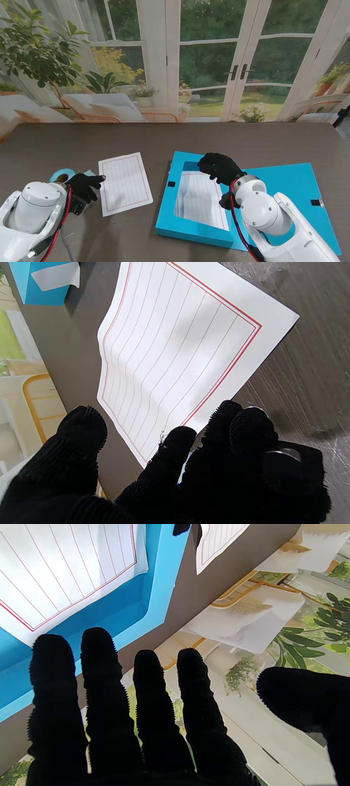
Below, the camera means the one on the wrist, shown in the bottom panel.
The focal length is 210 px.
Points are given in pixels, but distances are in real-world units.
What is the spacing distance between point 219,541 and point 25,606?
0.376m

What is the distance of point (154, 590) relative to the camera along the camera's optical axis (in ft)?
0.798

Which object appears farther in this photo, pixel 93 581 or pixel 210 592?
pixel 210 592

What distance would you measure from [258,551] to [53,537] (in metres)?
0.676

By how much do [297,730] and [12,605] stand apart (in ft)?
1.800

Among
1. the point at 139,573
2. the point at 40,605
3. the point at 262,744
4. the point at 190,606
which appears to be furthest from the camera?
the point at 190,606

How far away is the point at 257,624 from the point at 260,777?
0.395 meters

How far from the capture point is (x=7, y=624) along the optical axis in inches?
7.10

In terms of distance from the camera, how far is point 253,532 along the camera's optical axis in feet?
1.766

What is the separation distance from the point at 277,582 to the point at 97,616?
2.243 feet

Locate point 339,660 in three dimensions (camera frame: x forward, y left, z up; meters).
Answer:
(0.570, -0.419, -0.014)

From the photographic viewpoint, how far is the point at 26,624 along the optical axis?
19.8 cm

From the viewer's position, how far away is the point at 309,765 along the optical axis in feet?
1.452

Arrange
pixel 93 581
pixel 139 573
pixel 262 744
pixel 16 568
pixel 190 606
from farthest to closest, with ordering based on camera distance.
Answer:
pixel 190 606
pixel 262 744
pixel 139 573
pixel 93 581
pixel 16 568

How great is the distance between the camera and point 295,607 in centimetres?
67.9

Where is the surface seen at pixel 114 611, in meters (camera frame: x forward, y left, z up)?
(0.307, 0.090, 0.066)

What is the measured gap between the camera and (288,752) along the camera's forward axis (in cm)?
45.5

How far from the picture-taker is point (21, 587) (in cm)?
16.5

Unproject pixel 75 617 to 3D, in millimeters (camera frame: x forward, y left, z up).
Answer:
(255, 125, 47)

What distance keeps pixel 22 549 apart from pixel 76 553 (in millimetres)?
50

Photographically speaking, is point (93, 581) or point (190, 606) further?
point (190, 606)

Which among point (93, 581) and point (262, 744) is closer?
point (93, 581)

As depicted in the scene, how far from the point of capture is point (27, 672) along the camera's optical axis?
225 millimetres
